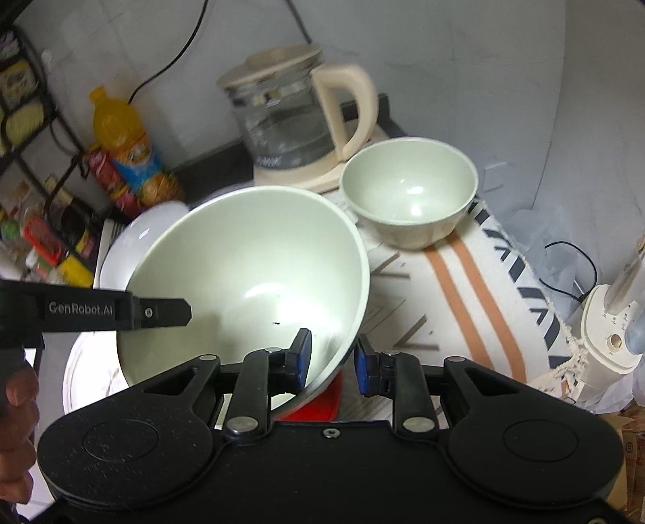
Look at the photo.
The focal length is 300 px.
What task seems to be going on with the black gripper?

Picking up or placing a bowl

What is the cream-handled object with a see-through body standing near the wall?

It is a glass electric kettle or jug.

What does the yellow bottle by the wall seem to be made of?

Plastic

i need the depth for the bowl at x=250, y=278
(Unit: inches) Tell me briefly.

From the viewpoint of this photo, the bowl at x=250, y=278 is 8 in away.

